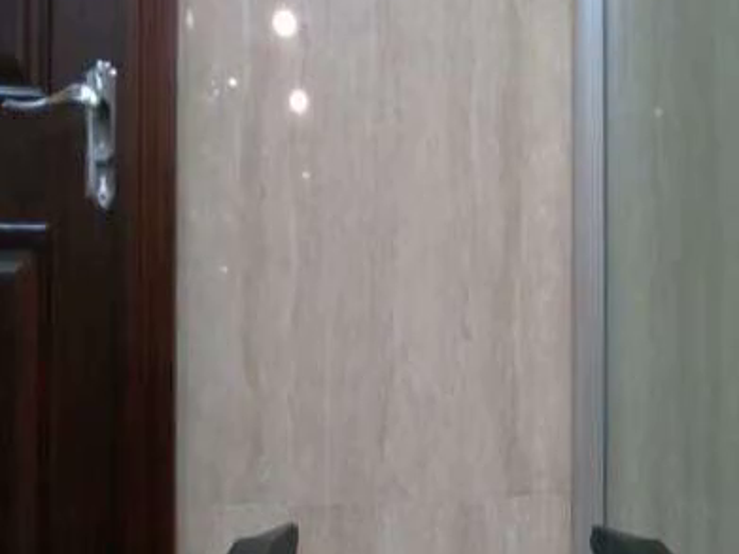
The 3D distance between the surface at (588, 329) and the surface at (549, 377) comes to 2.8 inches.
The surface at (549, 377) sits 32.7 inches from the camera.
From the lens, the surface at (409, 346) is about 32.2 inches away.
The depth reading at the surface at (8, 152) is 35.3 inches.
